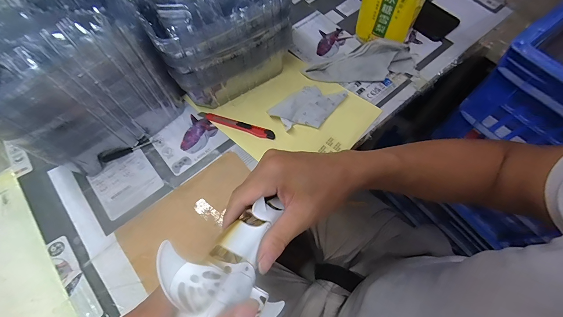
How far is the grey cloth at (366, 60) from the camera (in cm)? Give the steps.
Edge pixels: (303, 74), (410, 53)
Physical size across the line of sight: about 20.0 cm
Size in pixels = sqrt((410 - 303)^2 + (74 - 53)^2) = 109 px
Focal length: about 260 px
Depth = focal length * physical size / size in pixels = 260 * 20.0 / 109 = 47.7 cm
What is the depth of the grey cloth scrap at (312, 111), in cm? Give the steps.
Edge pixels: (286, 130), (345, 90)
Physical size across the line of sight: about 12.2 cm
Size in pixels = sqrt((345 - 286)^2 + (130 - 90)^2) = 71 px
Depth = focal length * physical size / size in pixels = 260 * 12.2 / 71 = 44.7 cm
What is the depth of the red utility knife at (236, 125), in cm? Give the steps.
Edge pixels: (198, 115), (275, 136)
Physical size across the line of sight: about 13.6 cm
Size in pixels = sqrt((275 - 198)^2 + (136 - 115)^2) = 80 px
Depth = focal length * physical size / size in pixels = 260 * 13.6 / 80 = 44.2 cm
